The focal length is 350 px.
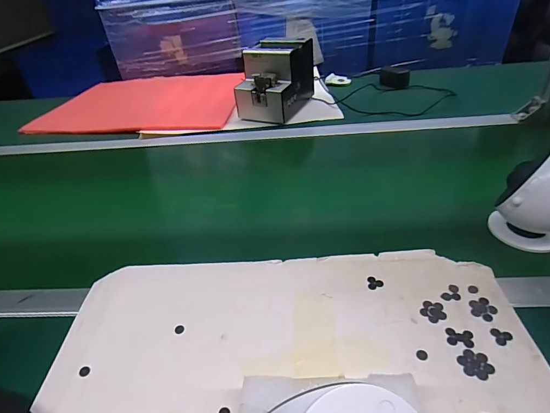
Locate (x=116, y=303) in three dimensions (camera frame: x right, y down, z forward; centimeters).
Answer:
(-19.7, 11.9, 43.2)

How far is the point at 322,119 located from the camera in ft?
2.722

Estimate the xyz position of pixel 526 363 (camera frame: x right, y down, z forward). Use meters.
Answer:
(0.240, 0.150, 0.345)

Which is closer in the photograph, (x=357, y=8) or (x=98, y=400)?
(x=98, y=400)

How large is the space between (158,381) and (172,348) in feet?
0.118

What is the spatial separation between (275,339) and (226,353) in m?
0.054

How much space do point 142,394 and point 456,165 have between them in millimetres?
964

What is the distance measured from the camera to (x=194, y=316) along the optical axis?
40.8cm

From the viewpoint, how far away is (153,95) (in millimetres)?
1066

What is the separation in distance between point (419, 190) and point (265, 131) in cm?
56.5

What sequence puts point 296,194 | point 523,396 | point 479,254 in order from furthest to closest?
point 296,194, point 479,254, point 523,396

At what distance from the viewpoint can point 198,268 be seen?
1.522 ft

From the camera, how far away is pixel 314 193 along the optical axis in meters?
1.282

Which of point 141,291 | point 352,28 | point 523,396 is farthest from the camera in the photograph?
point 352,28

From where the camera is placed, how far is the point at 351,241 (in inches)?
49.85

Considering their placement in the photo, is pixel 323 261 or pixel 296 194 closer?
pixel 323 261

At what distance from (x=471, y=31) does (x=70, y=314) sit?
127.0 centimetres

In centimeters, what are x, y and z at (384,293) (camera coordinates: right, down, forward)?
(12.8, 10.2, 41.8)

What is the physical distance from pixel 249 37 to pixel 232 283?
910 mm

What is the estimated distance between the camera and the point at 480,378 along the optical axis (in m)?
0.336

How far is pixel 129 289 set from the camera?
1.457ft

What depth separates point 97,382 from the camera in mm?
358

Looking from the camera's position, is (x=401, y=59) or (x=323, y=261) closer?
(x=323, y=261)
